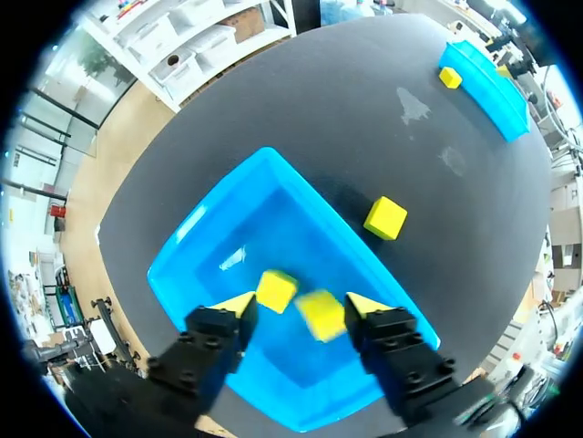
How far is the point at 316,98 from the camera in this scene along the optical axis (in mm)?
216

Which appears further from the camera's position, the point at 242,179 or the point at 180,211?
the point at 180,211

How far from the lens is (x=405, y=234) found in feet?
0.621

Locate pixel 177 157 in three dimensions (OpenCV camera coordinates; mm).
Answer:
(-179, -95, 226)

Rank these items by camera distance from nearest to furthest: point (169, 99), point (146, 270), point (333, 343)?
1. point (333, 343)
2. point (146, 270)
3. point (169, 99)

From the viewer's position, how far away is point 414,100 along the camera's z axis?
205 mm

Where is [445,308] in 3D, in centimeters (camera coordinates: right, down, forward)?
(18.5, 10.9, 17.3)

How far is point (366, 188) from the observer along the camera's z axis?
0.198 meters

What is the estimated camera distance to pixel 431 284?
180 millimetres

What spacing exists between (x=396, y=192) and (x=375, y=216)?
0.055m

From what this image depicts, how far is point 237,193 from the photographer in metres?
0.154

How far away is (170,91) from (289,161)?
1344mm

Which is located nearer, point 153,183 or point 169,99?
point 153,183

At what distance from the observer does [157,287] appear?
0.137m

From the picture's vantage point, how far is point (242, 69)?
0.771 feet

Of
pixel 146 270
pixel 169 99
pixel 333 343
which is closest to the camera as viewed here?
pixel 333 343

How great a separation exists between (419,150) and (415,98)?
0.099m

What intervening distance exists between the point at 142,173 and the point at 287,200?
0.257 metres

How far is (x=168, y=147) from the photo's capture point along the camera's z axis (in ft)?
0.757

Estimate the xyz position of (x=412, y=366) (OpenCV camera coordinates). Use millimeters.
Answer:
(40, 51, 45)

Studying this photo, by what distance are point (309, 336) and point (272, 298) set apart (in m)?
0.069

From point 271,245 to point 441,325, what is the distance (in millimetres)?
241

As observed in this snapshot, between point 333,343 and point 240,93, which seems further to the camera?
point 240,93
